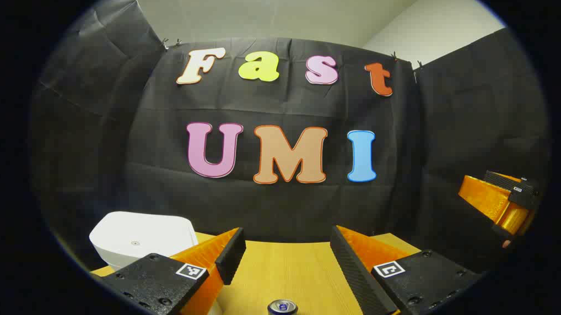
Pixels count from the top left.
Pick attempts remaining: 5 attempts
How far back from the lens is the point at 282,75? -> 83.9 cm.
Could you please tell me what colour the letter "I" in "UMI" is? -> The letter "I" is blue.
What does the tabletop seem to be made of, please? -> Wood, by its look
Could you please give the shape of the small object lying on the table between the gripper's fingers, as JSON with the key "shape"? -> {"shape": "round"}
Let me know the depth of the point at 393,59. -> 81.1 cm.
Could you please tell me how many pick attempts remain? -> There are 5 pick attempts remaining.
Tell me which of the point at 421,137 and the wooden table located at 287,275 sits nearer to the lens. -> The wooden table located at 287,275.
